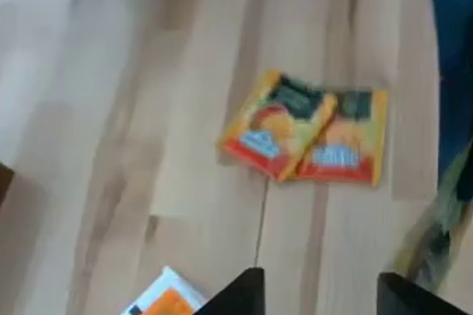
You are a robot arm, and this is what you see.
In the image from the wrist camera, what shift lines the gripper up on the orange-red packet near (283, 117)?
1.2 cm left, 0.5 cm up.
Give the along-axis distance from the fingertip plane to the orange-red packet near (283, 117).
25.3 cm.
